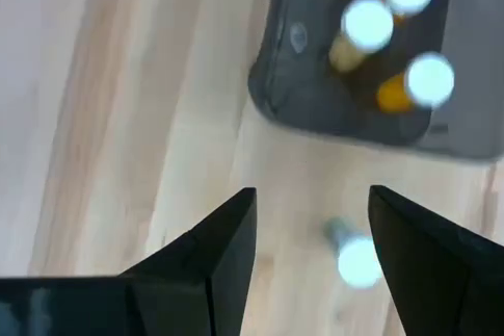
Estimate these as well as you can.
How should the TCP move, along its own three axes, to reach the round white cap @ (429, 77)? Answer: Right: 2.6 in, up: 1.0 in, forward: 3.5 in.
